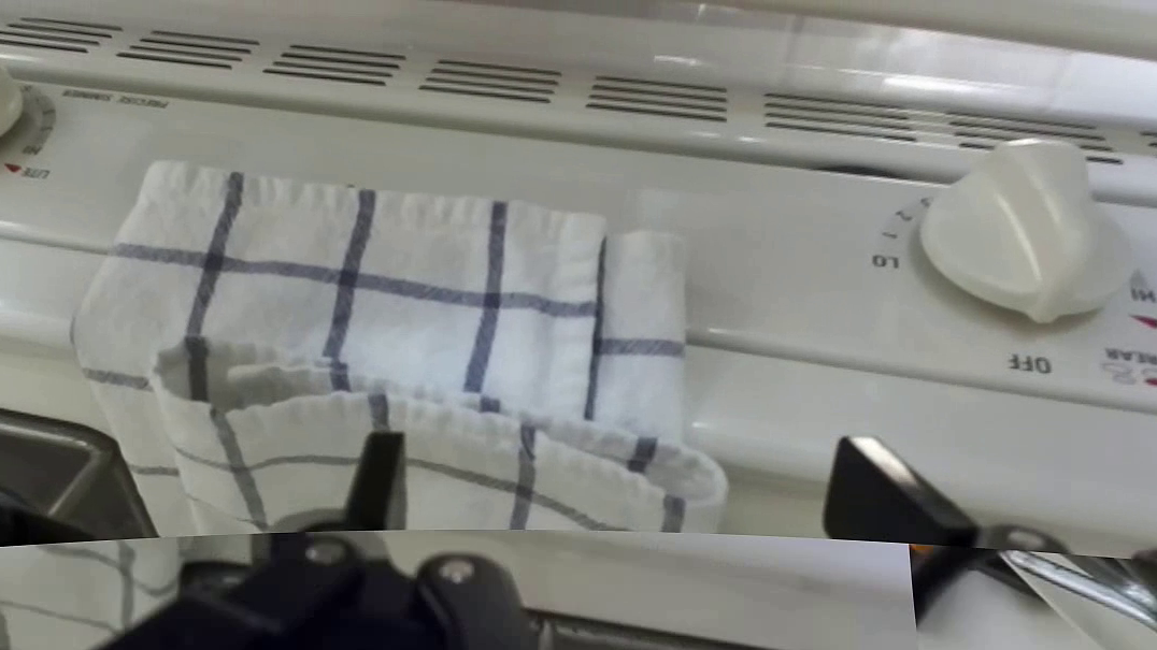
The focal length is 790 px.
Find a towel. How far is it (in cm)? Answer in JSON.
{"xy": [313, 313], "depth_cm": 19.9}
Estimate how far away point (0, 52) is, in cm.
29.4
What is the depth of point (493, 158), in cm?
24.8
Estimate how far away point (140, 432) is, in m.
0.23
